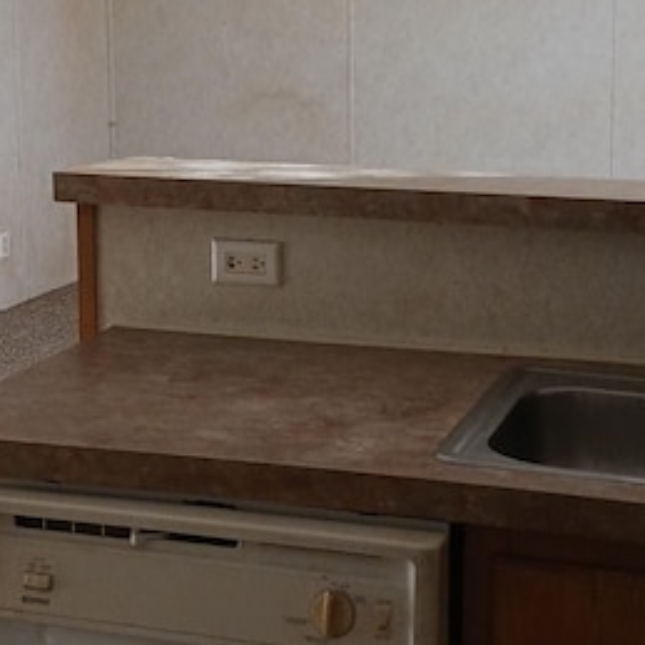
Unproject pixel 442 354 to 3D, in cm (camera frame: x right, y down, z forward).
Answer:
(19, 5, 240)

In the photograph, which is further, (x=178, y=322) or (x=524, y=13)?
(x=524, y=13)

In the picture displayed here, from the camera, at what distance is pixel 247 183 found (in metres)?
2.44

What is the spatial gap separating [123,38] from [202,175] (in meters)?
5.12

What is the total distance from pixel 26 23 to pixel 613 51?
2592 mm

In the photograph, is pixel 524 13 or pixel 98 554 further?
pixel 524 13

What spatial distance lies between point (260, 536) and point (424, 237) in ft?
2.32

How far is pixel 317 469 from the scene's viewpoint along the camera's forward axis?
1.86 meters

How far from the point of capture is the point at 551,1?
675cm

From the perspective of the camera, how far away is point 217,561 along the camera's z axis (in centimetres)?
189

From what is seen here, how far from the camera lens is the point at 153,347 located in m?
2.46

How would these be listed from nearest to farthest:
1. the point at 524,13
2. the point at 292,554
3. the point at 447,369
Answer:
the point at 292,554 → the point at 447,369 → the point at 524,13

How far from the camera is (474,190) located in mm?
2324

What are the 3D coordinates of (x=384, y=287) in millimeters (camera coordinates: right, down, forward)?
(99, -56, 2451)

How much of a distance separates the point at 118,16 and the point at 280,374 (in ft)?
17.9

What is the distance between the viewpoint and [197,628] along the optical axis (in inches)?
74.8

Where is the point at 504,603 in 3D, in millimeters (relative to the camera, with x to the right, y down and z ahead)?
(213, 327, 1824)

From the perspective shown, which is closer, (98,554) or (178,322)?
(98,554)

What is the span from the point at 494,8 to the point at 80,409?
5093 millimetres

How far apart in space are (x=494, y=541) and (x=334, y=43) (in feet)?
18.1

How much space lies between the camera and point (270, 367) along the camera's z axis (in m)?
2.33

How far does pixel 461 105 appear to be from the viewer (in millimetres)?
6988

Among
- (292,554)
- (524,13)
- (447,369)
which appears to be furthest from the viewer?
(524,13)
